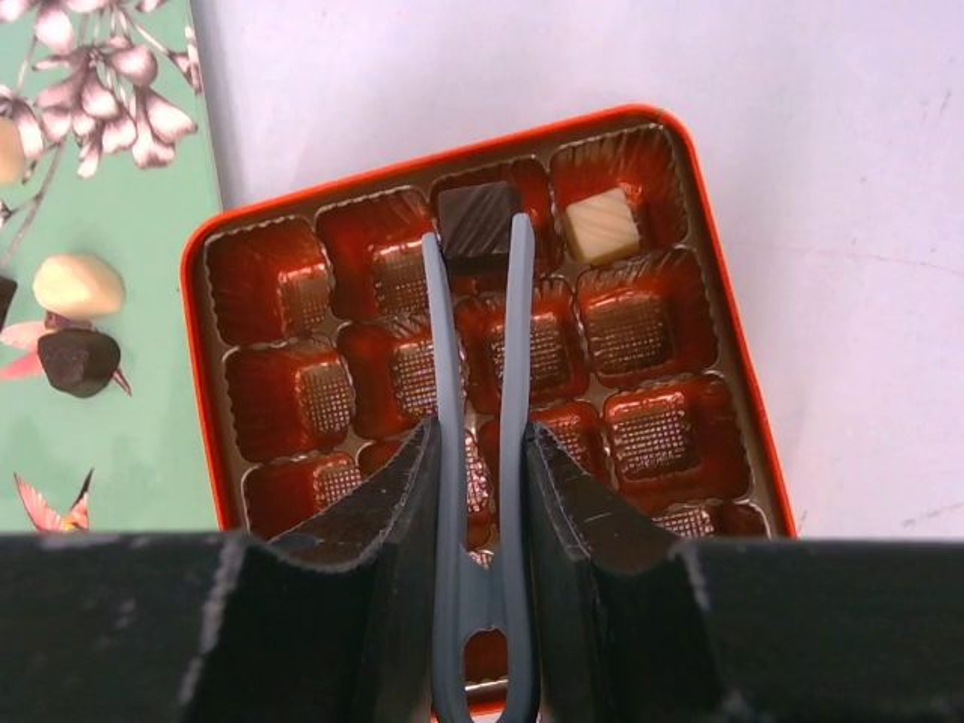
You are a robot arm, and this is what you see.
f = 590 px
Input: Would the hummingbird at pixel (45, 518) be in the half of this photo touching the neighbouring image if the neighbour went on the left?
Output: Yes
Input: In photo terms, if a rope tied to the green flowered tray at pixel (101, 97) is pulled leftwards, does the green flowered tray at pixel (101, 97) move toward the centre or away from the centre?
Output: Away from the centre
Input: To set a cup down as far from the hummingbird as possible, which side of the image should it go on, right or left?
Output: Right
